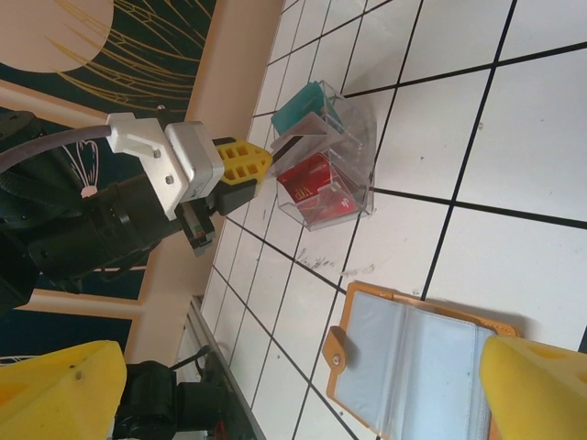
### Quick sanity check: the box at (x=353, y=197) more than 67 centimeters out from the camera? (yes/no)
no

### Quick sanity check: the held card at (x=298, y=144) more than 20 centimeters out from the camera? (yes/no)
yes

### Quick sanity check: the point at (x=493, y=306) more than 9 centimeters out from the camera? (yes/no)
yes

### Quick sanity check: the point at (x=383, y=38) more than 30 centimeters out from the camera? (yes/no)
yes

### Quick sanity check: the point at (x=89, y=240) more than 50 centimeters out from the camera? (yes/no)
no

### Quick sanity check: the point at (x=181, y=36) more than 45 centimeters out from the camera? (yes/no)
yes

